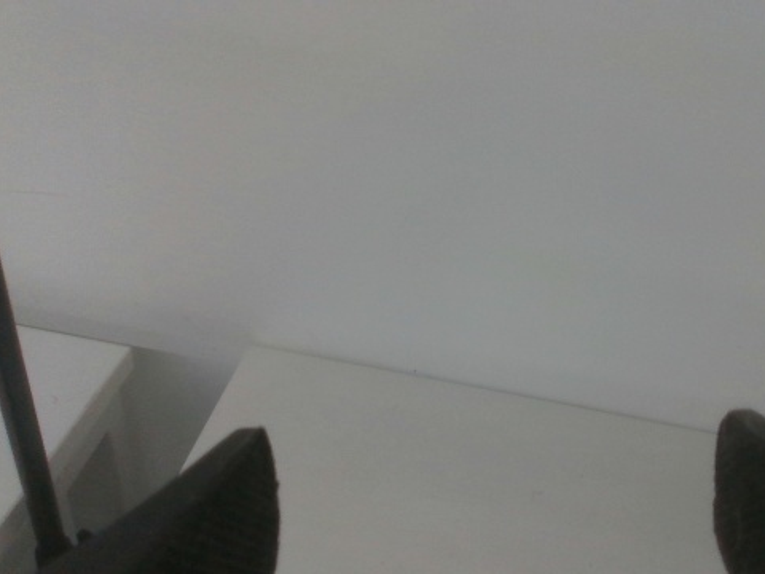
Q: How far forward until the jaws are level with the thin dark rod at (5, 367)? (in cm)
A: 24.0 centimetres or so.
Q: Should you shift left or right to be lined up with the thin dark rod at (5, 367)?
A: Left, as far as I can tell.
